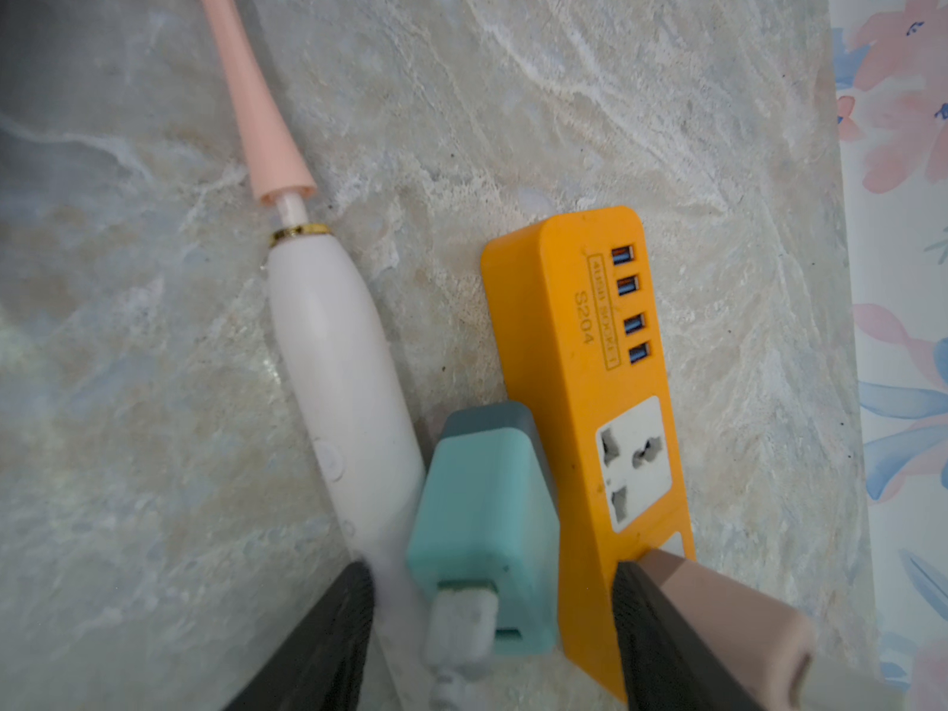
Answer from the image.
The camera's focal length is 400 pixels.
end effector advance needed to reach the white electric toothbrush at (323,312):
0.021 metres
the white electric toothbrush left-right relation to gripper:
Left
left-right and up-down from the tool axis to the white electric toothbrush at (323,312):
0.040 metres to the left and 0.056 metres up
